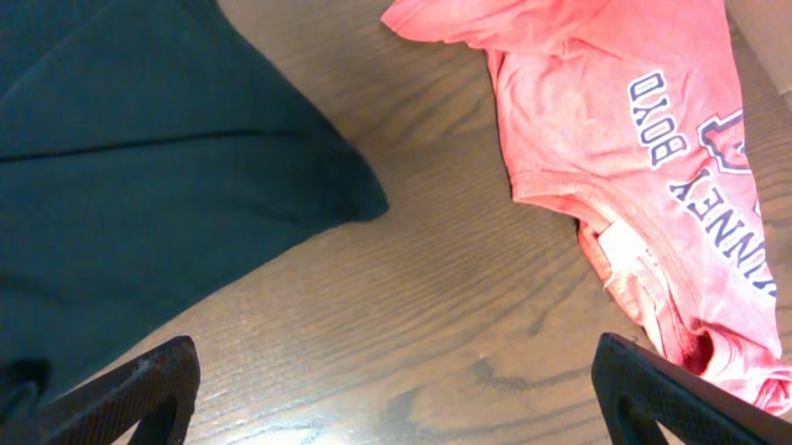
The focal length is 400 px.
(1) Relative to the gripper, how far over to the left or right is the dark fabric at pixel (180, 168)? Report lengths in centimetres.
Solution: 16.8 cm to the left.
(2) Would the gripper still be short of the cloth at pixel (616, 82) after advancing 20 cm in the direction it points?
Solution: yep
(3) what correction lines the end effector up with the cloth at pixel (616, 82)? horizontal and vertical
Report lengths in centimetres.
Solution: 20.5 cm to the right and 3.5 cm up to line up with the cloth at pixel (616, 82).
